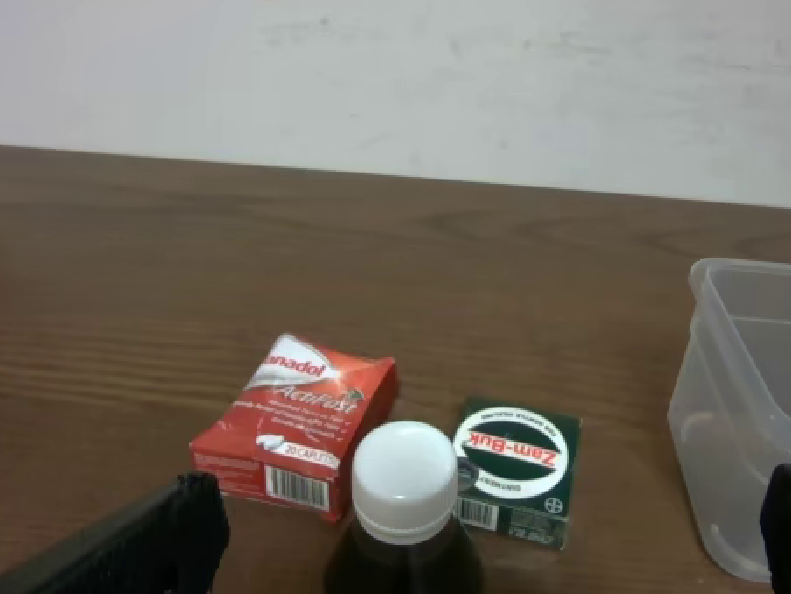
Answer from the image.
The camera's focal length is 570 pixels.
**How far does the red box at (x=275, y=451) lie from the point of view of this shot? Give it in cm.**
It's about 25.3 cm away.

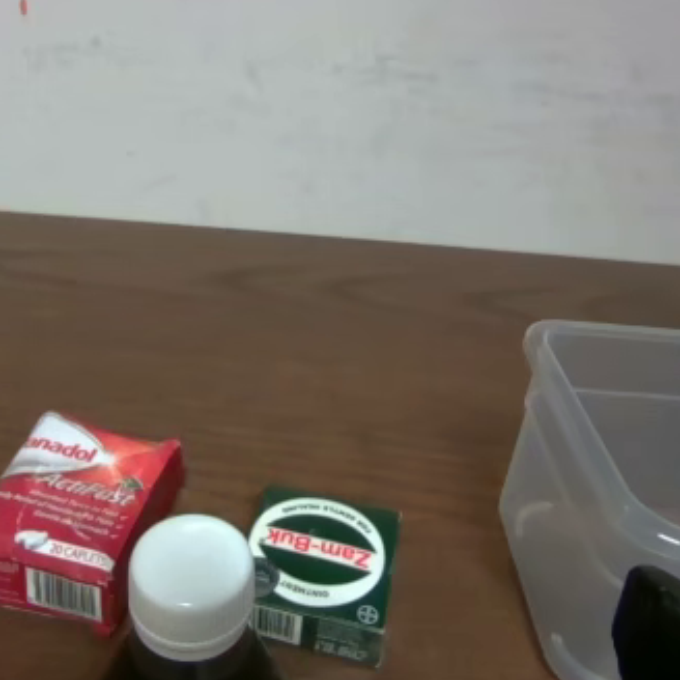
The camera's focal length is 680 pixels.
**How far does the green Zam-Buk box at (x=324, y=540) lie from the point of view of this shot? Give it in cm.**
It's about 27.9 cm away.

